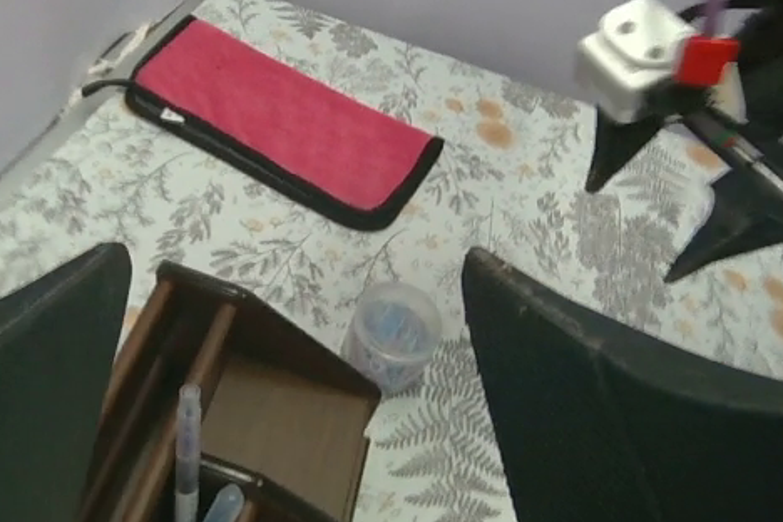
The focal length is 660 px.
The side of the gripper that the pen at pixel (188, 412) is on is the left.
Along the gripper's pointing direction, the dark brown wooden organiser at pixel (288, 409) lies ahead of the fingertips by 5 cm.
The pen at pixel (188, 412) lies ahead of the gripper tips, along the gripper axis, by 2 cm.
